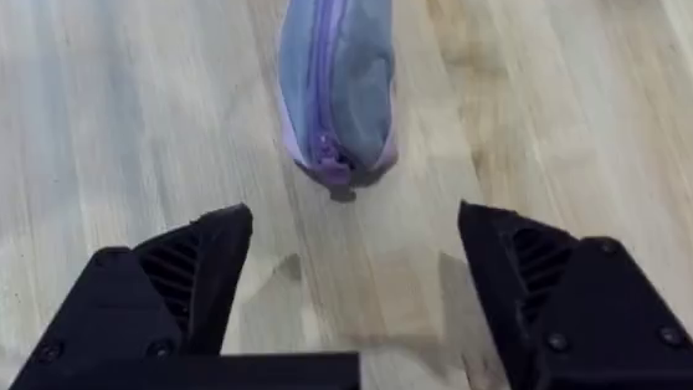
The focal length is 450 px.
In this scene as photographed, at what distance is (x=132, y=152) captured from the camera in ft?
1.091

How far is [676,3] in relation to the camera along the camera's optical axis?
1.156 ft

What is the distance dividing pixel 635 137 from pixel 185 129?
0.335 meters

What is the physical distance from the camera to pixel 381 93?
26.2 centimetres

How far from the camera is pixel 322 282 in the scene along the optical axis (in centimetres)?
32.0

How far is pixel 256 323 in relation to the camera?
1.035 ft

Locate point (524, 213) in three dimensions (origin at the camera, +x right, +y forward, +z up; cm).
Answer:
(12.9, 32.7, -1.3)

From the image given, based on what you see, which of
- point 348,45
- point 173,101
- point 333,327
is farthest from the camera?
point 173,101

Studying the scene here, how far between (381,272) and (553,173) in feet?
0.478

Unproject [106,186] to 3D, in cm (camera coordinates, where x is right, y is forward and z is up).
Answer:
(-17.3, 32.9, 0.6)

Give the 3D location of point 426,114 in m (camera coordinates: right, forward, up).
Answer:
(0.060, 0.338, 0.060)

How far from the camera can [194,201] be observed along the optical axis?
32.8 centimetres

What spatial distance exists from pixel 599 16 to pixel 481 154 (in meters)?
0.149

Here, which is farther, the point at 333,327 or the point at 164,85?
the point at 164,85

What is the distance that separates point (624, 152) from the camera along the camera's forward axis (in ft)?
1.097

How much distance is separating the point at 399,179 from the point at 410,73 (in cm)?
8.2

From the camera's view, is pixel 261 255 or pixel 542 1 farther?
pixel 542 1

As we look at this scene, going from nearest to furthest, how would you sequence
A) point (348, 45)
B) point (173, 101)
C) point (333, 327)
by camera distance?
point (348, 45)
point (333, 327)
point (173, 101)

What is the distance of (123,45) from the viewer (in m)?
0.344

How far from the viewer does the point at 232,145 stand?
1.095 ft

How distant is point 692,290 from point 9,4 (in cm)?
54.9

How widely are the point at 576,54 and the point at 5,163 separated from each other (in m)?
0.434

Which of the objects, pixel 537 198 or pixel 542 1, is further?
pixel 542 1
